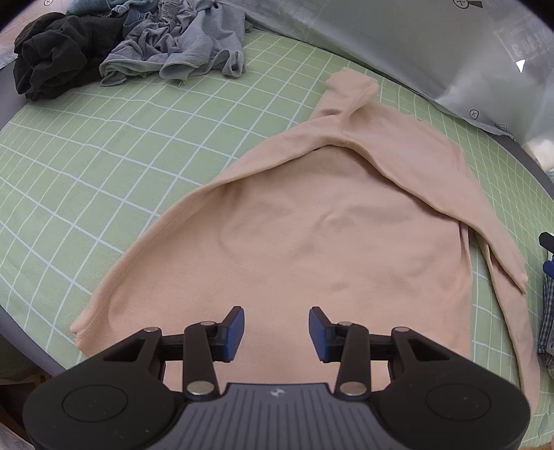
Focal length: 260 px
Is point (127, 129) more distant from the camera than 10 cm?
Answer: Yes.
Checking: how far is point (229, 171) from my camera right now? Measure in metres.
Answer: ~0.222 m.
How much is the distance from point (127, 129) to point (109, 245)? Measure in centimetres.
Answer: ~15.5 cm.
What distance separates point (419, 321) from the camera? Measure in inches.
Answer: ~8.9 in.
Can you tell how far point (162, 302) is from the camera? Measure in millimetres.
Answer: ~194 mm.
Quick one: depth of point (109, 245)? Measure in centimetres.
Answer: ~20.1 cm.
